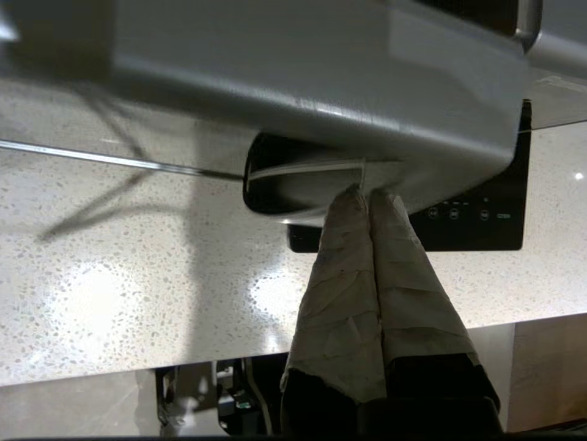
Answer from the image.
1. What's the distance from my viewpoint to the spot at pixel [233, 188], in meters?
0.368 m
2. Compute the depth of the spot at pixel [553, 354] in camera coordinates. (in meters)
1.613 m
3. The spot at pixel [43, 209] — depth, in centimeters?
32.2 cm
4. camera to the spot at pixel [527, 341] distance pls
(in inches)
61.6 in
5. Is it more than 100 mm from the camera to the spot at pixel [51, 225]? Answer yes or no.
Yes
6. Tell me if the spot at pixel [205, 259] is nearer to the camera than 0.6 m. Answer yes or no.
Yes
